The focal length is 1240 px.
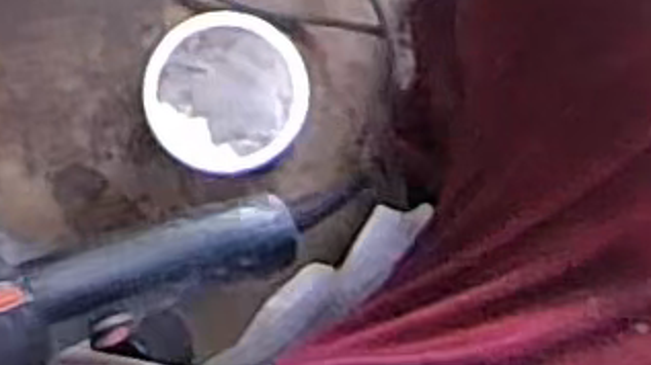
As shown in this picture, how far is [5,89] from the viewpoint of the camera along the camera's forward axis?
0.888 metres

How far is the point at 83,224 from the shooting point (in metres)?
0.897

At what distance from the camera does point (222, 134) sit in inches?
34.19

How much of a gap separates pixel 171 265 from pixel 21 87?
40.3 centimetres

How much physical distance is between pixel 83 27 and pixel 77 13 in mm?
11

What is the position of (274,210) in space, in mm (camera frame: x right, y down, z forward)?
(-23, 13, 568)

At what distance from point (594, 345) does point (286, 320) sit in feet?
0.705

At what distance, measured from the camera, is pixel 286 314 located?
687mm

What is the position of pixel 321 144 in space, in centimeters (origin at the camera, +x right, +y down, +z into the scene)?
(-0.3, -2.7, 89.4)

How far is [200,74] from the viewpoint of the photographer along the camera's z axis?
0.870m

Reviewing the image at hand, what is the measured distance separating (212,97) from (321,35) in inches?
3.68

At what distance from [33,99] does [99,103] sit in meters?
0.047

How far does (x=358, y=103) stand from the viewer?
89.5 centimetres

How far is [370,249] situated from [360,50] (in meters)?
0.232

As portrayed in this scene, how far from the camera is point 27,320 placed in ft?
1.569

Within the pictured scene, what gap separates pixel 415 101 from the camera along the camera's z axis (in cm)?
72.4

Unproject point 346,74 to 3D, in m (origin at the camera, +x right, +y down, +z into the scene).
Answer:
(0.015, -0.077, 0.896)

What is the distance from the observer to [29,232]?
88.5cm
